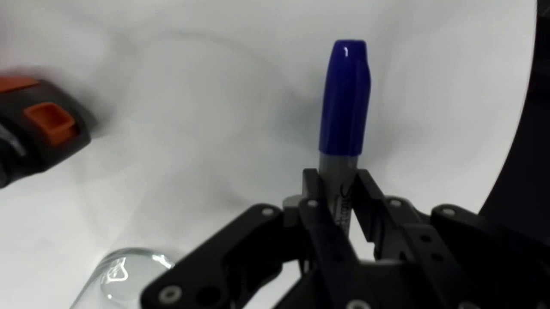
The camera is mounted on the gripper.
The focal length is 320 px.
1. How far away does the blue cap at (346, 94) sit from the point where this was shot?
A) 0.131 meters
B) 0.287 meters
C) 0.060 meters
A
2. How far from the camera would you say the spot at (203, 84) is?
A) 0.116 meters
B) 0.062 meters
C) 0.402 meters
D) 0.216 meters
D
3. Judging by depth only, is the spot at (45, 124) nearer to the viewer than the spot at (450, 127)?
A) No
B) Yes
B
